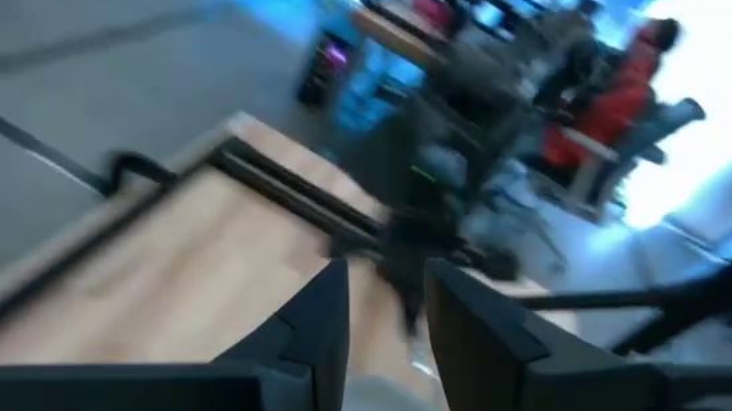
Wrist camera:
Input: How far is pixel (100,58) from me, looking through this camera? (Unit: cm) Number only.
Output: 223.9
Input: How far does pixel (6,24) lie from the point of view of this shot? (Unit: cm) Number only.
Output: 208.9
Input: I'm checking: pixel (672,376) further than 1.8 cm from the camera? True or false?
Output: True
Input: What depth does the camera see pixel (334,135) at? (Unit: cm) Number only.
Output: 263.9
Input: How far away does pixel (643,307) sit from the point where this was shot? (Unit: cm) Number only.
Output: 63.9
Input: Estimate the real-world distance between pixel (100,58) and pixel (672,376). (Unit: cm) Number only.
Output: 276.1
